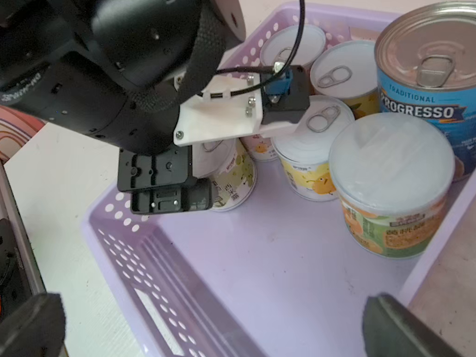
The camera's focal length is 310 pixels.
Operator: How far should the hand move laterally to line up with the taller blue-labelled can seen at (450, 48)? Measure in meters.
Robot: right 0.16
Operator: Say whether I should move up or down, in my camera's view, to point at the taller blue-labelled can.
Robot: up
Operator: With 0.21 m more along my pointing direction, would I still be short of the lavender basket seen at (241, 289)?
Robot: no
Operator: Is the lavender basket to your left, gripper-wise?
Robot: no
Operator: Give the horizontal offset in the image from the fingertips to the white lid seen at (392, 160). Measure in meters.
Robot: right 0.12
Operator: Is the gripper going to be short of the white lid seen at (392, 160) even after moving 0.07 m in the direction it points?
Robot: yes
